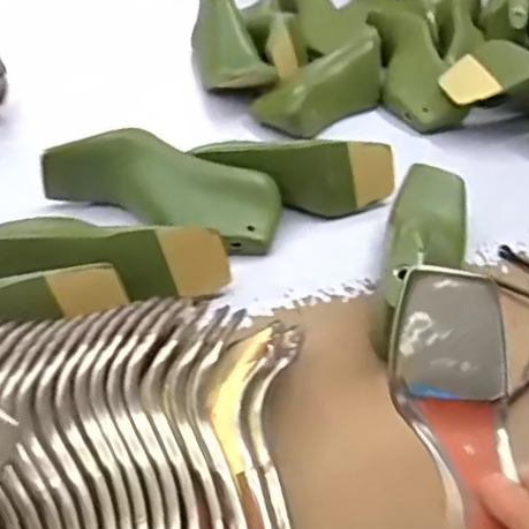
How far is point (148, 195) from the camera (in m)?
0.639
